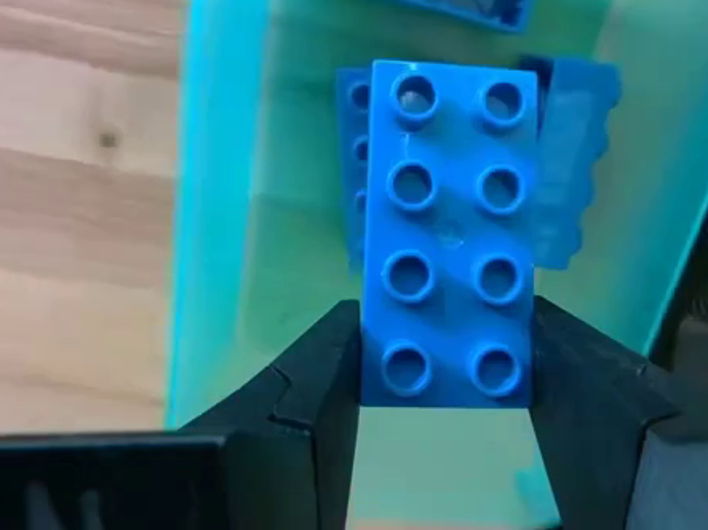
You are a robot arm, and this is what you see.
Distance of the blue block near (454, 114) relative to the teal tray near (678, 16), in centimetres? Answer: Close to 12.1 cm.
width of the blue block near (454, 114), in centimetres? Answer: 3.1 cm, roughly.
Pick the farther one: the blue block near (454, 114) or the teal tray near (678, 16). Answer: The more distant is the teal tray.
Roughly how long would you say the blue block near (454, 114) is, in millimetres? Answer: It measures roughly 63 mm.
